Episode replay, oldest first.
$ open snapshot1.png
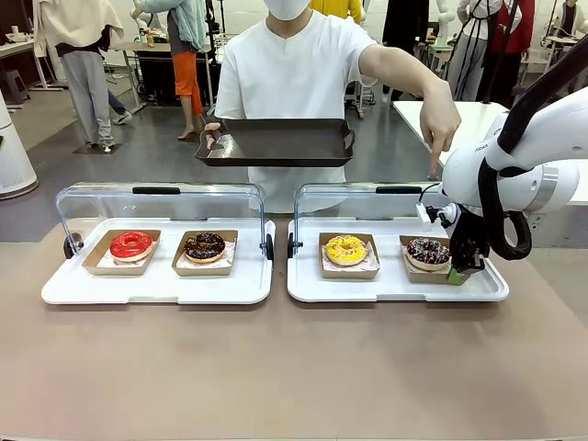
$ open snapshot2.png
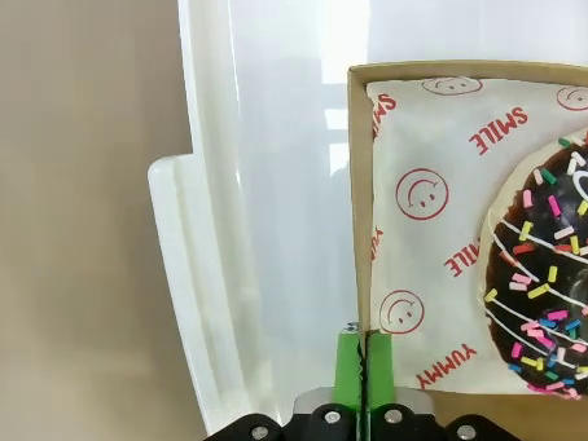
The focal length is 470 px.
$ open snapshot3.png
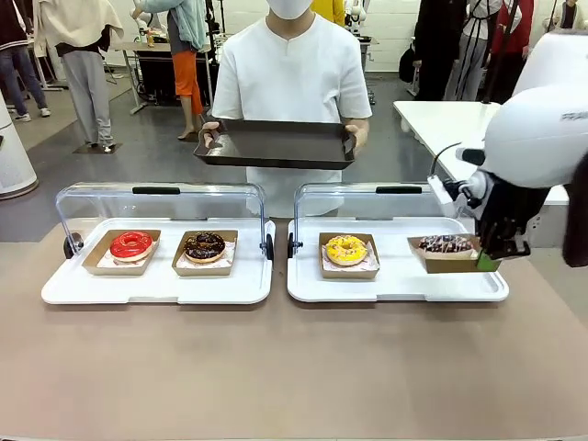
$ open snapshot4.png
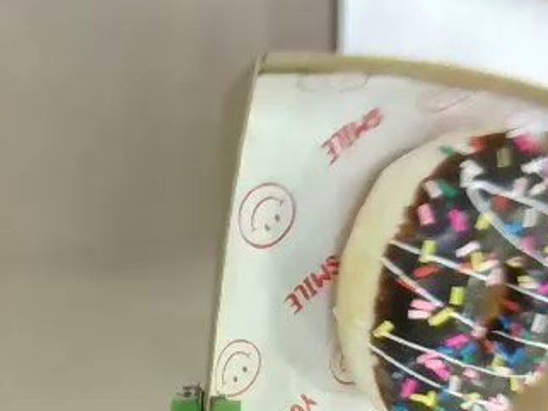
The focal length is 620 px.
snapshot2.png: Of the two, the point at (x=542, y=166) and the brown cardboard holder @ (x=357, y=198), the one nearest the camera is the point at (x=542, y=166).
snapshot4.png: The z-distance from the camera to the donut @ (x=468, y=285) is 16 centimeters.
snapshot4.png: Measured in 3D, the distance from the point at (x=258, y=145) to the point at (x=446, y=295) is 6 centimeters.
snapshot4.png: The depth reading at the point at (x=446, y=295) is 16 centimeters.
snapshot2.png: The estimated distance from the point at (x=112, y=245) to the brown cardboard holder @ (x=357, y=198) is 11 centimeters.
